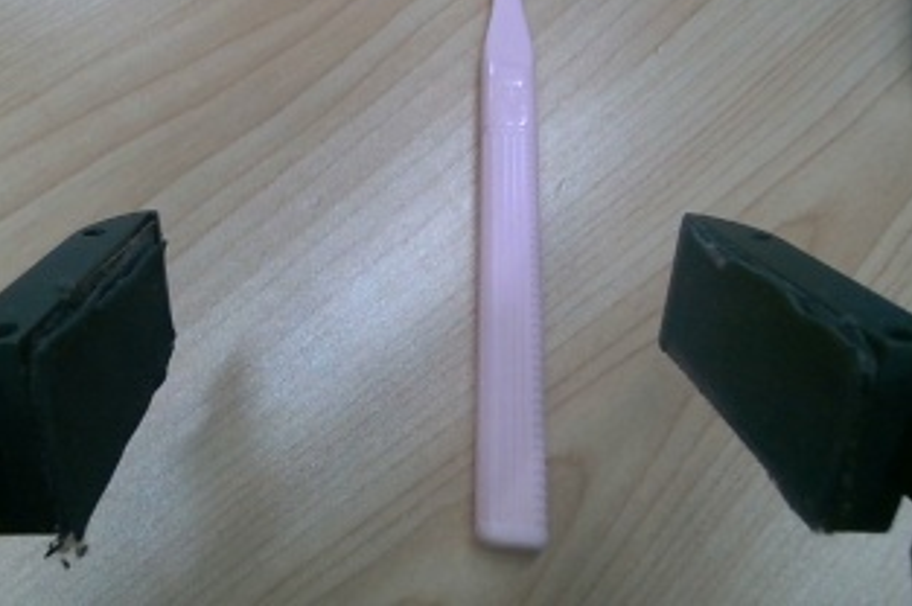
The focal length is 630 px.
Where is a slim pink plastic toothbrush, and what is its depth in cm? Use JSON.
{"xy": [511, 286], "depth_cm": 13.3}
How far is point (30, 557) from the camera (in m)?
0.11
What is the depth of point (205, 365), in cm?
12.7
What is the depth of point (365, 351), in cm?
12.8
